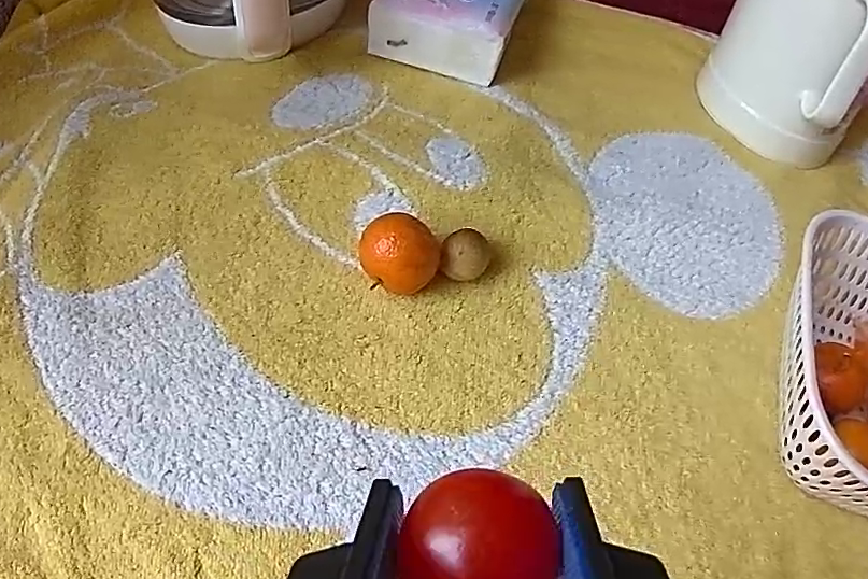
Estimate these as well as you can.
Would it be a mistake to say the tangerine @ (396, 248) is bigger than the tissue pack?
yes
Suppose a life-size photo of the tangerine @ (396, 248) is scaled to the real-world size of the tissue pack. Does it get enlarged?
yes
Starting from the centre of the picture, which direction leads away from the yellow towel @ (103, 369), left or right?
right
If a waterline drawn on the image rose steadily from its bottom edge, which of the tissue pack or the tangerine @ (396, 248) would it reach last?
the tissue pack
